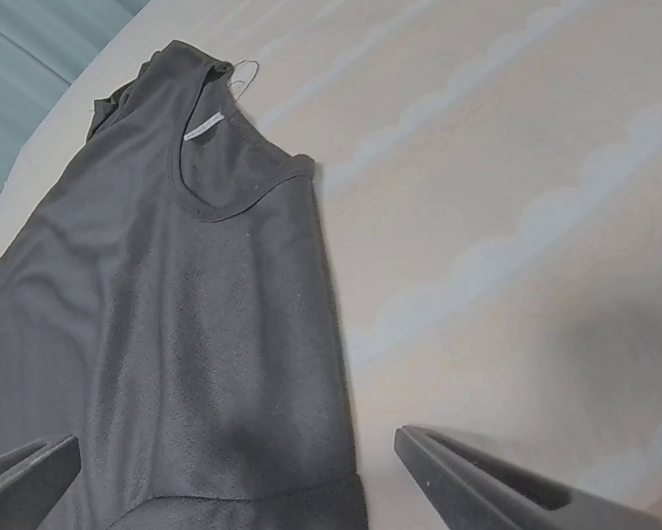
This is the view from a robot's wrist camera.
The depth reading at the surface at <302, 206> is 152 mm.
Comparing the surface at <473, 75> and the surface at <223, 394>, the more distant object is the surface at <473, 75>.
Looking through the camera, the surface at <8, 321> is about 251 mm away.
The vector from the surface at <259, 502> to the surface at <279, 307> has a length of 73 mm.
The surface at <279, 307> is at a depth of 134 mm.
